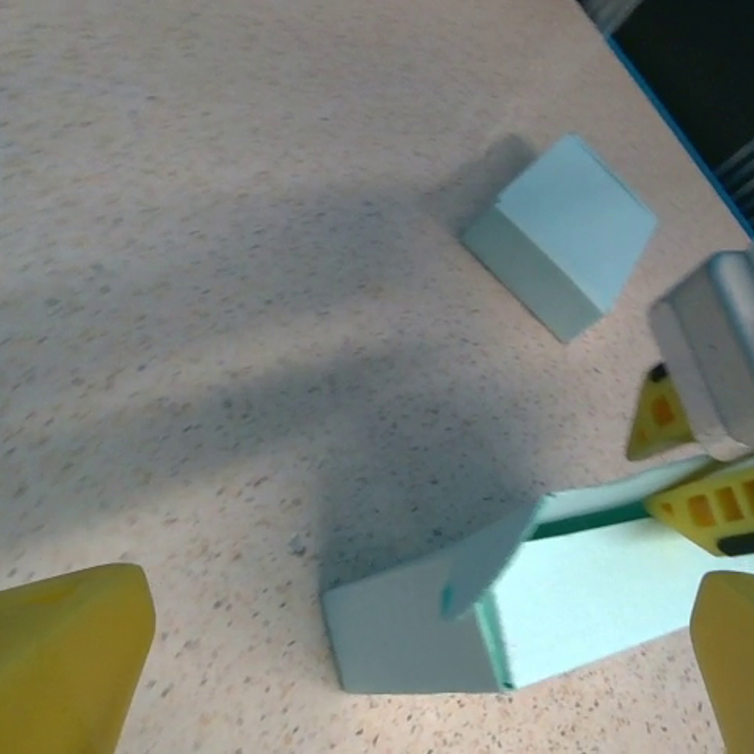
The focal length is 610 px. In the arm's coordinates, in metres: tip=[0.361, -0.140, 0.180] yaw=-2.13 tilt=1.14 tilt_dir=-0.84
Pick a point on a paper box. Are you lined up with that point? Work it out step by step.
Paper box: pixel (602, 607)
Where the gripper would land if lowered vertically: (183, 698)
Offset right in the picture ≈ 0.104 m
Offset up in the picture ≈ 0.024 m
Picture right, in the arm's axes = (cos(yaw), sin(yaw)) = (cos(-2.13), sin(-2.13)) = (-0.531, -0.848)
Picture up, in the arm's axes = (-sin(yaw), cos(yaw)) = (0.848, -0.531)
Move = offset right · picture right + offset up · picture up = 0.104 · (-0.531, -0.848) + 0.024 · (0.848, -0.531) = (-0.035, -0.101) m
New position = tip + move = (0.361, -0.140) + (-0.035, -0.101) = (0.326, -0.241) m
Distance to move = √((-0.035)² + (-0.101)²) = 0.107 m
Lined up (within 0.02 m)? 0.107 ≥ 0.02, so no
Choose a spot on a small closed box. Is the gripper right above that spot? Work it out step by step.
Small closed box: pixel (560, 233)
Where the gripper would land if lowered vertically: (183, 698)
Offset right in the picture ≈ 0.173 m
Offset up in the picture ≈ 0.281 m
Picture right, in the arm's axes = (cos(yaw), sin(yaw)) = (cos(-2.13), sin(-2.13)) = (-0.531, -0.848)
Picture up, in the arm's axes = (-sin(yaw), cos(yaw)) = (0.848, -0.531)
Move = offset right · picture right + offset up · picture up = 0.173 · (-0.531, -0.848) + 0.281 · (0.848, -0.531) = (0.146, -0.296) m
New position = tip + move = (0.361, -0.140) + (0.146, -0.296) = (0.507, -0.436) m
Distance to move = √(0.146² + (-0.296)²) = 0.330 m
Lined up (within 0.02 m)? 0.330 ≥ 0.02, so no
